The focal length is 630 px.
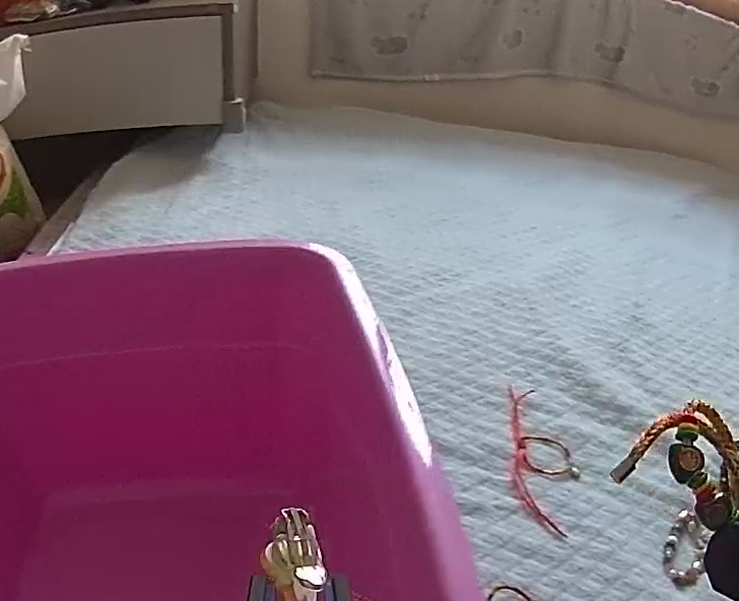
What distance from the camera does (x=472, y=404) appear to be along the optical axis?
0.55 m

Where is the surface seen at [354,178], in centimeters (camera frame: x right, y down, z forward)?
(-2.0, -19.6, 98.3)

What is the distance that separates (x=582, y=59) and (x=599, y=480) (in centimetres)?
114.0

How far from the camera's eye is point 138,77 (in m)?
0.90

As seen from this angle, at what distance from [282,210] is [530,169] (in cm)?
52.0

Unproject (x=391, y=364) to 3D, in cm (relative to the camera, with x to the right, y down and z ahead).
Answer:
(1.0, 2.9, 28.1)

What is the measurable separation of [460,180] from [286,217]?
1.104ft

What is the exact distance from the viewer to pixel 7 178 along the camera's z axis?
2.554 feet

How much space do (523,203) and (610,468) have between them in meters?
0.56

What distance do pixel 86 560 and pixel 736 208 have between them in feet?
4.53

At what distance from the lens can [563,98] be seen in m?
1.37

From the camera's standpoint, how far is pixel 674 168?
134.1cm

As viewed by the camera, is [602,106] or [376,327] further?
[602,106]

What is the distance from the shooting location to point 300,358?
392 mm

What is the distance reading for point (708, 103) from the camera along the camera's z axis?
1.37 meters

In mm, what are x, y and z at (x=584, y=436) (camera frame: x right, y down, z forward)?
(196, 115, 532)

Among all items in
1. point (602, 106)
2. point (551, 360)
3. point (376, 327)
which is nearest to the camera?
point (376, 327)

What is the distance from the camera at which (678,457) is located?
0.462 ft

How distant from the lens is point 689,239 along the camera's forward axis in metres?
0.99

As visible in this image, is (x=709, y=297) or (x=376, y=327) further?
(x=709, y=297)

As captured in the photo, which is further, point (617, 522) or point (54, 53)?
point (54, 53)

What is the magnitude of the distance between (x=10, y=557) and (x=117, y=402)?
128 millimetres

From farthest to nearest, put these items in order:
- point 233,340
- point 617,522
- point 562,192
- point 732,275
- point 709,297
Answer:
1. point 562,192
2. point 732,275
3. point 709,297
4. point 617,522
5. point 233,340
